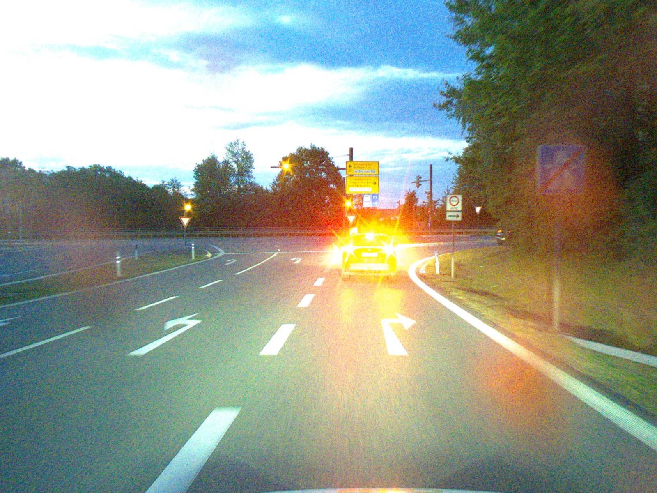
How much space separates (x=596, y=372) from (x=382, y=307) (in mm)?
7442

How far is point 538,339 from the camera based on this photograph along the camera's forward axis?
33.8 feet

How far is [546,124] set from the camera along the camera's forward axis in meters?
15.3

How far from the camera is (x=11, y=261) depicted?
38599 millimetres

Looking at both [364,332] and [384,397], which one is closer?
[384,397]

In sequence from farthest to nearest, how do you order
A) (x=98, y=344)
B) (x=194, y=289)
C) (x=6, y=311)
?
(x=194, y=289) > (x=6, y=311) > (x=98, y=344)

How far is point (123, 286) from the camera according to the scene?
23.5 m

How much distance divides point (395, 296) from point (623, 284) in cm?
576

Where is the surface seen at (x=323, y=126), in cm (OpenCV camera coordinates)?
(-35, -854, 4948)

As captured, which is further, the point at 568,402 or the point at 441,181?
the point at 441,181

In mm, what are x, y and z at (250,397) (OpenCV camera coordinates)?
(-773, 1439, 6665)

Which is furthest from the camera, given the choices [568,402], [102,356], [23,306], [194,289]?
[194,289]

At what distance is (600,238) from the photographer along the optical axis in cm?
1853

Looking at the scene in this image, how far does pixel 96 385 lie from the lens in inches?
295

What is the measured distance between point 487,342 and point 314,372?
374 cm

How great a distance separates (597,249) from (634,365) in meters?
12.1

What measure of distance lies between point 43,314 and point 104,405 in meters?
9.53

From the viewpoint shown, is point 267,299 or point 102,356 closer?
point 102,356

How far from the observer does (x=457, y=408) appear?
6.19 meters

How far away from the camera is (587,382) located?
735cm

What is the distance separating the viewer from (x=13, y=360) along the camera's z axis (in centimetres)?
920

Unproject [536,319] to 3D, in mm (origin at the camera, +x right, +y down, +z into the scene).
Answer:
(4447, 1488, 14032)

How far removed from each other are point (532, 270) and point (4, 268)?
25.4 meters
